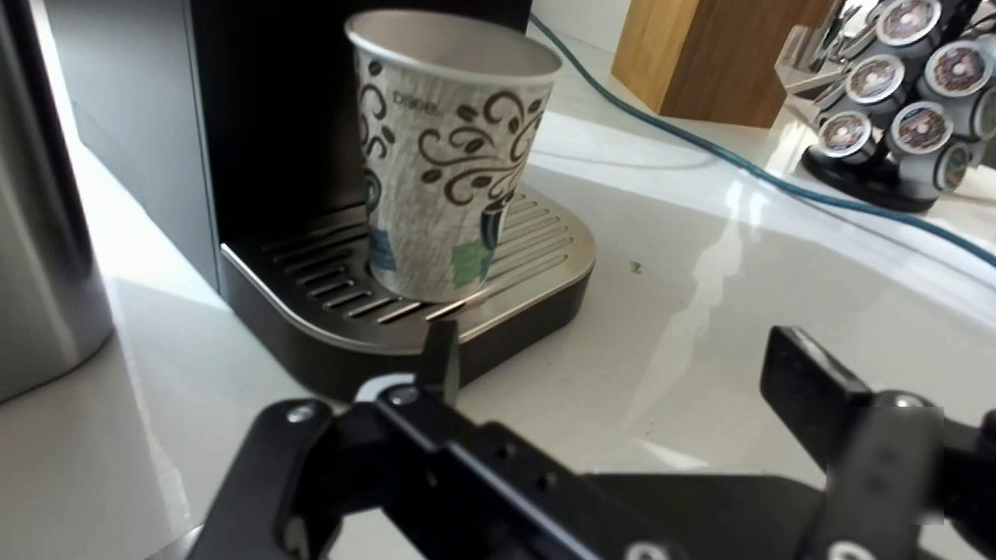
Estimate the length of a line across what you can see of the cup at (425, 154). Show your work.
Physical span ≈ 7.0 cm
Edges: (365, 161), (533, 142)
Span in pixels = √((533 - 365)² + (161 - 142)²) = 169 px
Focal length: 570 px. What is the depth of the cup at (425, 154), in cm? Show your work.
Depth = focal length × physical span / span in pixels = 570 × 7.0 / 169 = 23.6 cm
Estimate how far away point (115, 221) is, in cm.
34.3
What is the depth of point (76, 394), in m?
0.243
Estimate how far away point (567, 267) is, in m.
0.323
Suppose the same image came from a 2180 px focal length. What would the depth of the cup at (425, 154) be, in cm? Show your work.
Depth = focal length × physical span / span in pixels = 2180 × 7.0 / 169 = 90.3 cm
